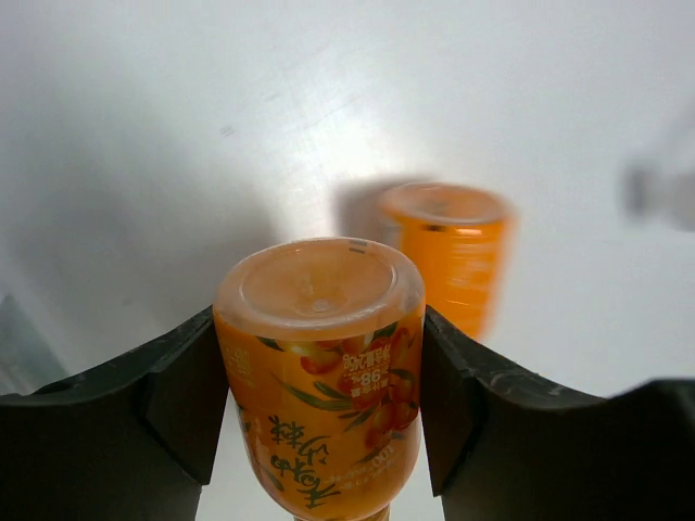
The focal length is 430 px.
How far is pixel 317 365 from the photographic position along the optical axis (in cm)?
10.1

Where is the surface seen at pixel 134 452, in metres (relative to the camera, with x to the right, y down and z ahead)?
(-0.037, 0.034, 0.076)

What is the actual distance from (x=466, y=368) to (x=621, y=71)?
0.293 meters

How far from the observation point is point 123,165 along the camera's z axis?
0.215 metres

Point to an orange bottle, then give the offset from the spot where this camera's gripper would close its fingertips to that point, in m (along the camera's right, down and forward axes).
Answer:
(320, 380), offset (0.001, 0.011, -0.047)

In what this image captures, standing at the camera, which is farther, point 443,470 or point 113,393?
point 443,470

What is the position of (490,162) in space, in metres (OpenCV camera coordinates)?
(0.096, -0.065, 0.269)

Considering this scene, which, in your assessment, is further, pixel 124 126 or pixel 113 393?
pixel 124 126

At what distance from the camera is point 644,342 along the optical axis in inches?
13.47

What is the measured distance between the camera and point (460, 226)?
193 millimetres

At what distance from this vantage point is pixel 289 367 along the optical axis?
10.2 centimetres

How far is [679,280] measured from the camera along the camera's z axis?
1.107 ft

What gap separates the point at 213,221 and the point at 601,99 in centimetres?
26.2

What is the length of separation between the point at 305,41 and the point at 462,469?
216 millimetres

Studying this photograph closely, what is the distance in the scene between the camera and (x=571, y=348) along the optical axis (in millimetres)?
322

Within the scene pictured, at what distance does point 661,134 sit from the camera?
30.0cm

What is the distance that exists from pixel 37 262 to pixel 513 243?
0.280 meters

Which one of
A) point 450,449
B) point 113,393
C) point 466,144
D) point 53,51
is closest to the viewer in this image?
point 113,393
